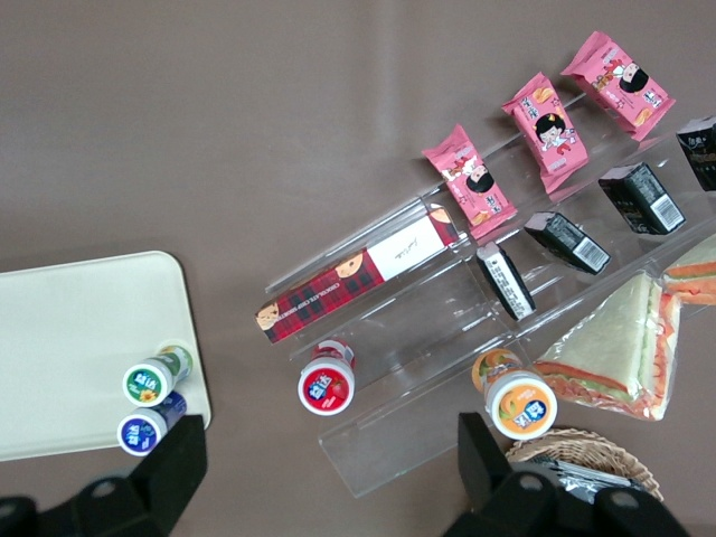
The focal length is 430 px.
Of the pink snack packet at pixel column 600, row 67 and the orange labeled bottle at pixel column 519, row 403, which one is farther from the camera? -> pink snack packet
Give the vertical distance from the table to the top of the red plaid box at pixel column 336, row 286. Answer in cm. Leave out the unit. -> 11.4
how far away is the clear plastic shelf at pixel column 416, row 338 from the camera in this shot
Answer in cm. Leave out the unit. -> 58.0
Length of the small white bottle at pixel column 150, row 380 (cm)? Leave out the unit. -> 9.4
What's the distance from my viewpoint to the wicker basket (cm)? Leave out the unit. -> 55.8
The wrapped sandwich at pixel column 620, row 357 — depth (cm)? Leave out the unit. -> 34.9
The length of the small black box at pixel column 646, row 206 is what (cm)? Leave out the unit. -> 8.0
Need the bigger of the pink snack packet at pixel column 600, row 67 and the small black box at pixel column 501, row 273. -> pink snack packet
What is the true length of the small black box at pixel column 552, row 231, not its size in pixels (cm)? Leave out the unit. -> 8.6
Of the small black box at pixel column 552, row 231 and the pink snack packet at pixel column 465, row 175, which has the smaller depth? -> small black box
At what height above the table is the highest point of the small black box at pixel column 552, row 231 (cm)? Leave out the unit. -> 14.5
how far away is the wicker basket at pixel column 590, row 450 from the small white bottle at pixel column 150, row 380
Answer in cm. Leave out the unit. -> 56.3
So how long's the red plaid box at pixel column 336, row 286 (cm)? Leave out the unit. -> 23.5
